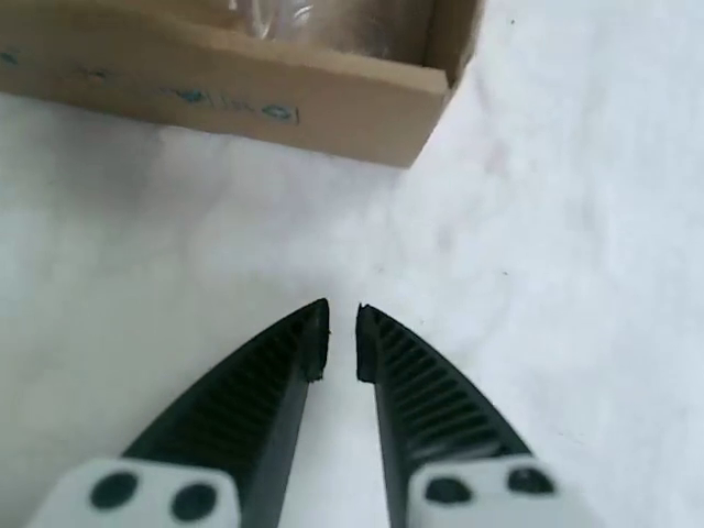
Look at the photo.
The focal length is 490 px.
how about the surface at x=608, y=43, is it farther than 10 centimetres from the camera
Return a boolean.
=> true
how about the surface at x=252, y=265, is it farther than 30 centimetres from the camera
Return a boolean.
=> false
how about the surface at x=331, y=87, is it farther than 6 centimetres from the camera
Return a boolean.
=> true
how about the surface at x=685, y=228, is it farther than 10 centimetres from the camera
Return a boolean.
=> true
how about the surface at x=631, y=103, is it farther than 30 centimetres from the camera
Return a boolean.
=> false
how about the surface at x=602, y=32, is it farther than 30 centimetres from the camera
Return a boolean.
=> false
